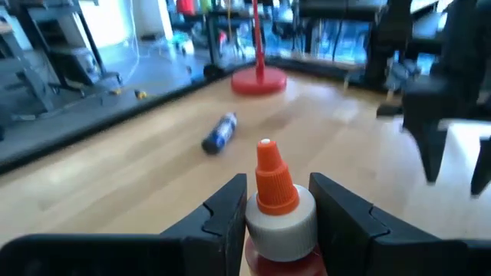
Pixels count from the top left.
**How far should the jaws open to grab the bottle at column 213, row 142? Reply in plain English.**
Measured across, the bottle at column 213, row 142 comes to 0.033 m.

